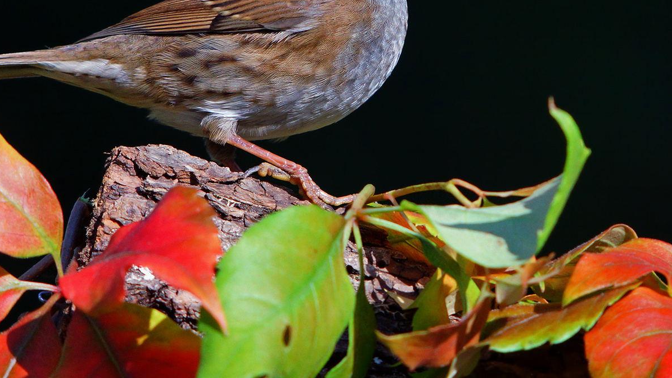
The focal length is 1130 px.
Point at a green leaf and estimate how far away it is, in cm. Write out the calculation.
Location: (510, 218)
Edge pixels: (456, 250), (588, 154)
Span in the image = sqrt((588 - 456)**2 + (250 - 154)**2) = 163 px
Physical span ~ 4.1 cm
Depth = focal length * physical span / span in the image = 1130 * 4.1 / 163 = 28.4 cm
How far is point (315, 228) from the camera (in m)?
0.285
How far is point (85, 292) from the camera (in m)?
0.273
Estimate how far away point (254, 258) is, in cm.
27.5
